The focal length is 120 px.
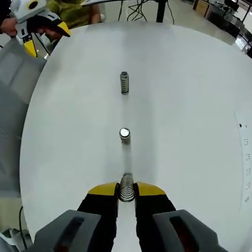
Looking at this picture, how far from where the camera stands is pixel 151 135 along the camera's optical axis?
222 mm

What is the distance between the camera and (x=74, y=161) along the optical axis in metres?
0.21

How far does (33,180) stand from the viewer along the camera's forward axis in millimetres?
191

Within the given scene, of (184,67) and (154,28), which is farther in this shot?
(154,28)

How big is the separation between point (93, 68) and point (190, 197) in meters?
0.37

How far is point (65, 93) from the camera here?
25.6 centimetres

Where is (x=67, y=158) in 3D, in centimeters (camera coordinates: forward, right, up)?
(20.9, -11.3, -6.2)

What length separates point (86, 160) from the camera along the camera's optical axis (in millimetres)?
208

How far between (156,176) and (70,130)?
18.7 cm

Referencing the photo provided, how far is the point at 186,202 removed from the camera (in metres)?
0.18

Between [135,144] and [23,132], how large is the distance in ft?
0.91

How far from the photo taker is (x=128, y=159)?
209 mm

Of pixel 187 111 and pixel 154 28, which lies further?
pixel 154 28

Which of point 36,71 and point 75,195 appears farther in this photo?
point 36,71

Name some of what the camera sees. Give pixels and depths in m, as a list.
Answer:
- spring [126, 186]: 0.113 m

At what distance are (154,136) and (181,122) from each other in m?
0.07

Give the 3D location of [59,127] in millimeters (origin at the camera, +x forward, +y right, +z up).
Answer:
(229, -139, -2)

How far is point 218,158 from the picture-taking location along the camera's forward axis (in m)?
0.20
